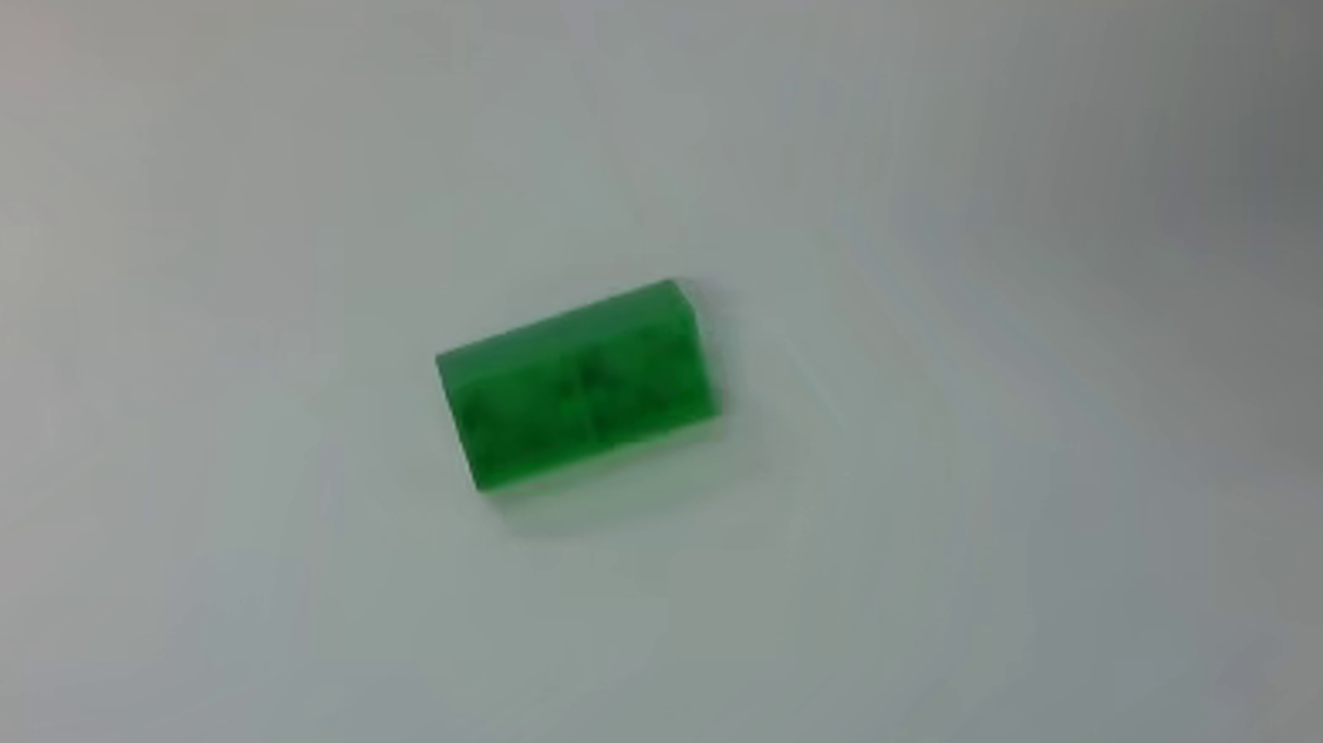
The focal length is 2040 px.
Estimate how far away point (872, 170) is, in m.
0.263
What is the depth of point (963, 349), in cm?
25.3
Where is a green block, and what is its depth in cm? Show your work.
Location: (585, 383)
Edge pixels: (455, 424), (699, 346)
Size in the image = √((699 - 455)² + (424 - 346)²) = 256 px
Real size ≈ 3.1 cm
Distance from the camera = focal length × real size / size in the image = 2040 × 3.1 / 256 = 24.7 cm
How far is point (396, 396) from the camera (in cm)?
25.8
